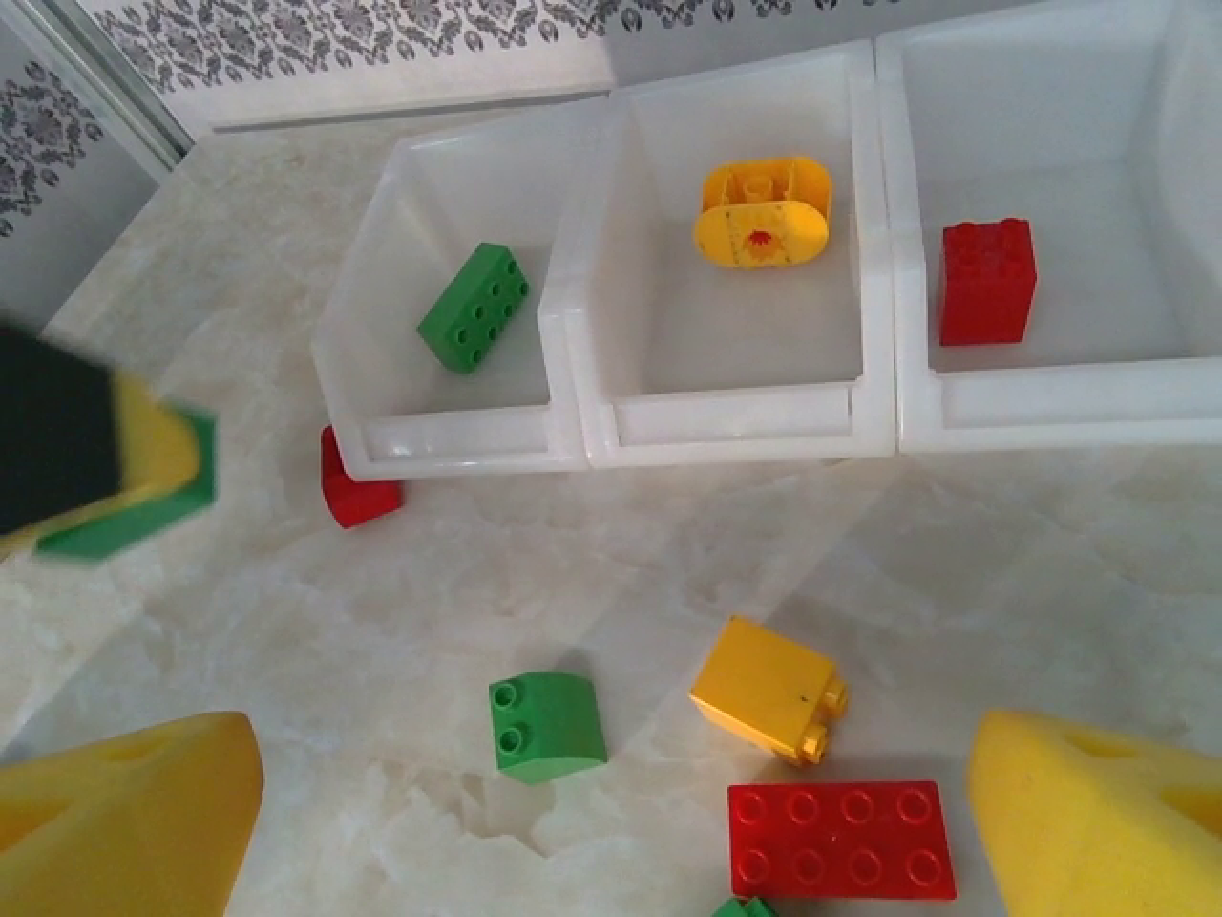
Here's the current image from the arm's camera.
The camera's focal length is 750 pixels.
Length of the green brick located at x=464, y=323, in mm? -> Approximately 66 mm.
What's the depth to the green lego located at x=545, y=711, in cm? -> Estimated at 26.5 cm.
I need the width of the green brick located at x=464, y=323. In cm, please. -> Close to 3.4 cm.
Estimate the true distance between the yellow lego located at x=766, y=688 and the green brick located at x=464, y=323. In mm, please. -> I get 238 mm.
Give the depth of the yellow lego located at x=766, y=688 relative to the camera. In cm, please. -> Maybe 24.2 cm.
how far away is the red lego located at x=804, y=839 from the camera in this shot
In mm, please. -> Roughly 225 mm.
